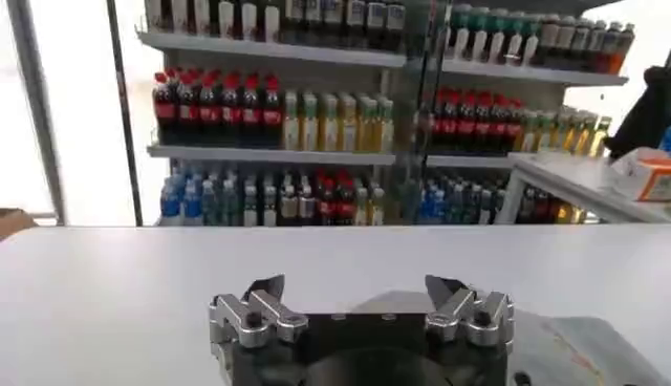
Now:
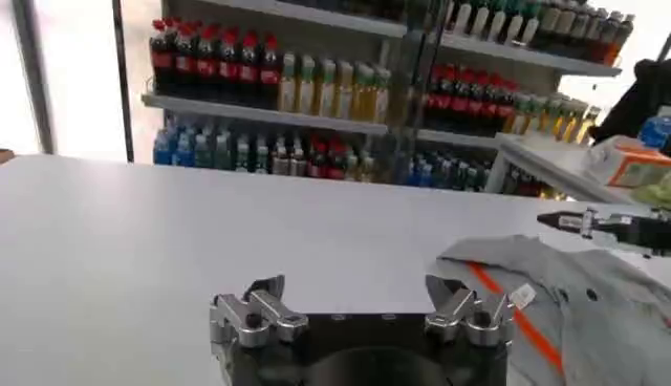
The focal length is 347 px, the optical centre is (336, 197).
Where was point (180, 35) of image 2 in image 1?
[182, 84]
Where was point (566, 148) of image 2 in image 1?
[581, 161]
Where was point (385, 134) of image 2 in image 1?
[393, 164]
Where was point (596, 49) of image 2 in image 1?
[599, 60]
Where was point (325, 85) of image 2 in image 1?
[329, 120]
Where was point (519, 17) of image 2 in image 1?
[518, 36]
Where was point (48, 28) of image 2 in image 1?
[57, 89]
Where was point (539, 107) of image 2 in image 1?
[548, 122]
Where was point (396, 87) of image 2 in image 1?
[401, 116]
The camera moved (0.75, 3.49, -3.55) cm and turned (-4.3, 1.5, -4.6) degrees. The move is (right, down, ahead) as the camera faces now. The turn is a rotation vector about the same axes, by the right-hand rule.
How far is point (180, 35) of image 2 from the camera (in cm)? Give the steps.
Match in image 1: (182, 84)
Lens distortion: small
Corrected for the turn = (182, 84) rotated by (4.3, -1.5, 4.6) degrees = (177, 40)
Shift in y = 40 - 35 = 5 px, too small to triangulate
Depth by eye ≈ 115.2 cm
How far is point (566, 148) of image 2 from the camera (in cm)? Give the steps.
Match in image 1: (581, 161)
Lens distortion: small
Corrected for the turn = (581, 161) rotated by (4.3, -1.5, 4.6) degrees = (573, 155)
Shift in x = 573 - 566 = 7 px, too small to triangulate
Depth by eye ≈ 123.5 cm
